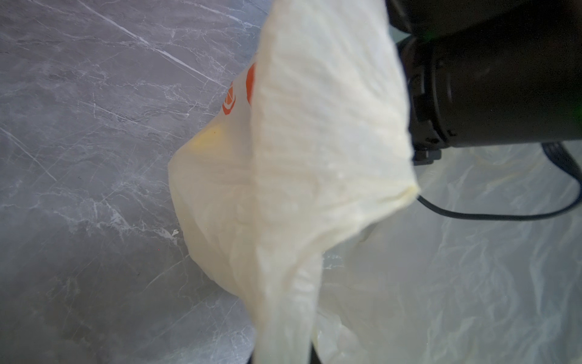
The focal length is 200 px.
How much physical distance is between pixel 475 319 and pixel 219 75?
0.448 meters

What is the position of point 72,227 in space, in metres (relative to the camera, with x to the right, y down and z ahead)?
(-0.240, 0.052, 0.232)

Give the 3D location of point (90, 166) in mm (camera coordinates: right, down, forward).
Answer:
(-243, -13, 255)

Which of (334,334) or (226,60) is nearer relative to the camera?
(334,334)

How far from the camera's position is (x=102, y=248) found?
22.8 centimetres

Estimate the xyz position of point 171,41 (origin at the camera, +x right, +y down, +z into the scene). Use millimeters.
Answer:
(-184, -209, 334)

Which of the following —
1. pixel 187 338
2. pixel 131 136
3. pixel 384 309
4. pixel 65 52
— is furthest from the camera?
pixel 65 52

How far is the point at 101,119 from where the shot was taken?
0.277 meters

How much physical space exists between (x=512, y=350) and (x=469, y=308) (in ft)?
0.178

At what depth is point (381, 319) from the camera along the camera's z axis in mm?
226

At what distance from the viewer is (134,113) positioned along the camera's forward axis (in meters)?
0.284

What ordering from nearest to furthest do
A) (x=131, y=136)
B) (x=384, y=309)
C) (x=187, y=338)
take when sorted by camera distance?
(x=187, y=338) < (x=384, y=309) < (x=131, y=136)

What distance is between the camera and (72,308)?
0.682 feet

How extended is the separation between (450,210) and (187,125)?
14.81 inches

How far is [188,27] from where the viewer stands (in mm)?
347

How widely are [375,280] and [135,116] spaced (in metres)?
0.370

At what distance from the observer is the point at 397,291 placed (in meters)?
0.237

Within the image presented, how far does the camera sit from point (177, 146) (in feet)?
0.900

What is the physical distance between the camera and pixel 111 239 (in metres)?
0.231

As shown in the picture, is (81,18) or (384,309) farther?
(81,18)

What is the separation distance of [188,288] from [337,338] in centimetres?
16.7

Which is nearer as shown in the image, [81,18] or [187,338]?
[187,338]

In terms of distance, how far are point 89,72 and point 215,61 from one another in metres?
0.181
